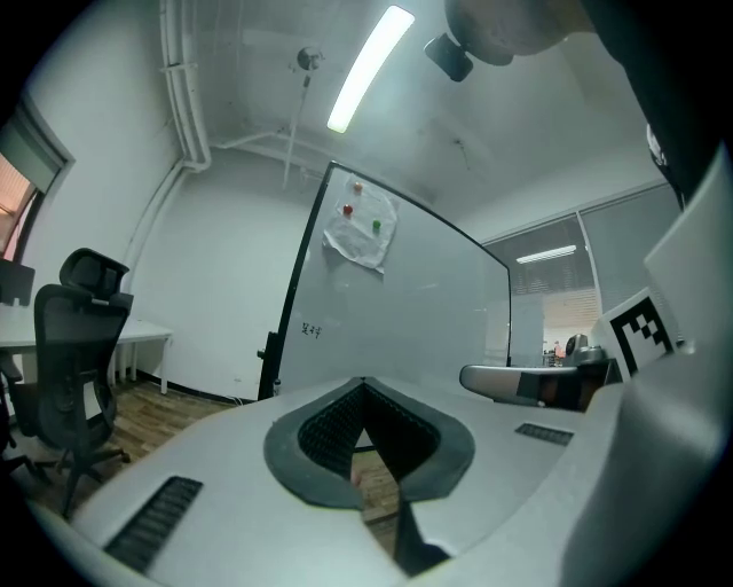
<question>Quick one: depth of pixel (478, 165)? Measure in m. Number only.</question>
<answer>1.9</answer>
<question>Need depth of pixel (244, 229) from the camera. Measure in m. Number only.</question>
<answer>1.8</answer>
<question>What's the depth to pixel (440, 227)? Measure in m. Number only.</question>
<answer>0.7</answer>
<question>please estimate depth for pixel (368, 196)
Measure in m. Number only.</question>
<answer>0.5</answer>
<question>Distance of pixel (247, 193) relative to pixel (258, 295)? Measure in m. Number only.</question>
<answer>1.4</answer>
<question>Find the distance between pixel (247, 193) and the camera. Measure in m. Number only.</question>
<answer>1.9</answer>
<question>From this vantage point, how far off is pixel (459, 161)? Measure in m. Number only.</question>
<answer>2.0</answer>
